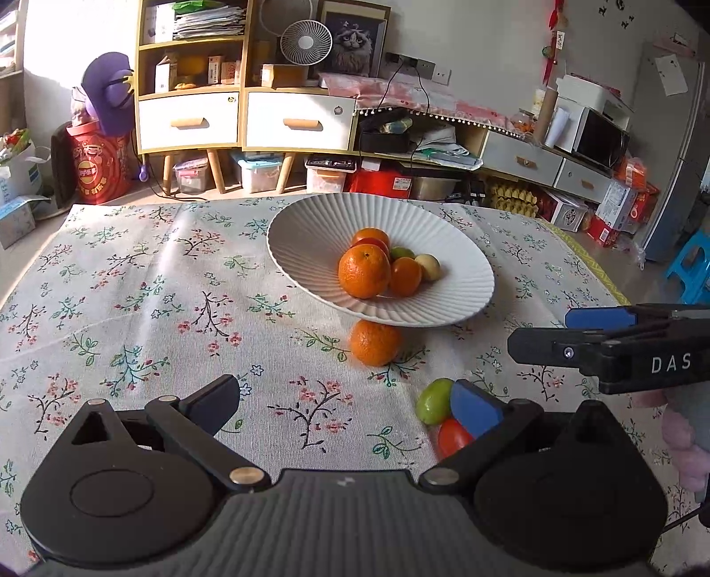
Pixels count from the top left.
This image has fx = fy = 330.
Find how much deeper the white ribbed plate seen at [311, 231] is than the red tomato seen at [452, 436] in this image.
Answer: 136 mm
Measured from the camera, is the spot at [201, 440] farther than the green fruit seen at [433, 401]?
Answer: nope
Report the depth value at the spot at [268, 360].
Answer: 227 mm
Give me the direct distance from the white ribbed plate seen at [311, 231] to the green fruit seen at [433, 401].
Answer: 195 mm
